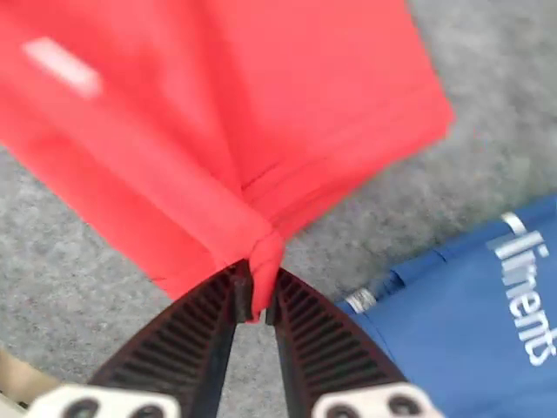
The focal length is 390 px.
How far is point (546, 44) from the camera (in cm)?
15.9
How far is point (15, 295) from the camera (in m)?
0.18
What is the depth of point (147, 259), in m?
0.17
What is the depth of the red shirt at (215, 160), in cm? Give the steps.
Real size ≈ 14.7 cm
Edge pixels: (19, 160), (394, 160)
Size in pixels = 394 − 19 = 375 px
Depth = focal length × real size ÷ size in pixels = 390 × 14.7 ÷ 375 = 15.3 cm
